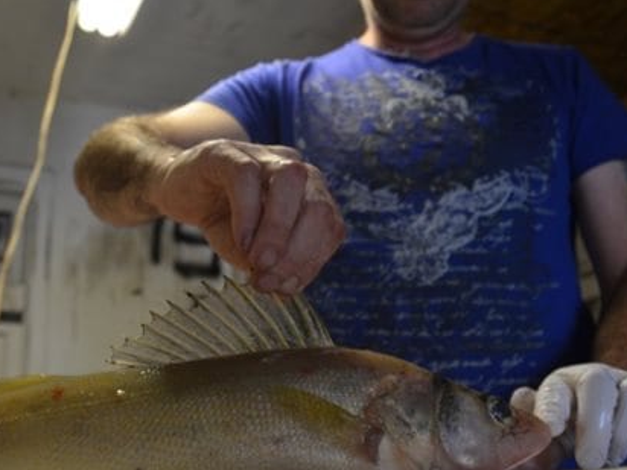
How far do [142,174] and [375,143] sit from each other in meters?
0.44

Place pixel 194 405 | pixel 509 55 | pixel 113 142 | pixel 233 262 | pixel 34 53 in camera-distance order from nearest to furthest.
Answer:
pixel 194 405 → pixel 233 262 → pixel 113 142 → pixel 509 55 → pixel 34 53

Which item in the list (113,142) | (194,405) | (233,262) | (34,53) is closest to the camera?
(194,405)

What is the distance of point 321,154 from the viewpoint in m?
1.30

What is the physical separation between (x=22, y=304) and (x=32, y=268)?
167mm

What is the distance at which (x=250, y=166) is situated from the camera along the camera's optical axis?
690 millimetres

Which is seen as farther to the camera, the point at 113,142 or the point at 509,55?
the point at 509,55

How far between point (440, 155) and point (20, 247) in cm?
246

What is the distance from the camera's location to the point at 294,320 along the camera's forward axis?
0.75m

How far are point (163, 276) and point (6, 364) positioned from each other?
2.54 feet

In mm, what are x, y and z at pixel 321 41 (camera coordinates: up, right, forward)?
(765, 32, 3144)

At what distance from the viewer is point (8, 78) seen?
10.7 ft

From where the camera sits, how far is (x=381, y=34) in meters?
1.53

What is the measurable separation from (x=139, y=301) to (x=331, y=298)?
239 cm

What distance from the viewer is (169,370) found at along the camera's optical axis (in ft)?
2.23

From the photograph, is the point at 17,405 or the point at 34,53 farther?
the point at 34,53

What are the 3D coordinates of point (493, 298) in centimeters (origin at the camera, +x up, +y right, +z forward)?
(-9, 26, 118)

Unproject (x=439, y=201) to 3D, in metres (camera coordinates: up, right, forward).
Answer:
(0.05, 0.19, 1.24)

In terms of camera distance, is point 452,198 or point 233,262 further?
point 452,198

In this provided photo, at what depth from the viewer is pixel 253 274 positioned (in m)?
0.69

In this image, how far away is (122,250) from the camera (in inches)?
137

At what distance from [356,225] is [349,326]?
16cm

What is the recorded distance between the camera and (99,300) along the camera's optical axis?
335 centimetres
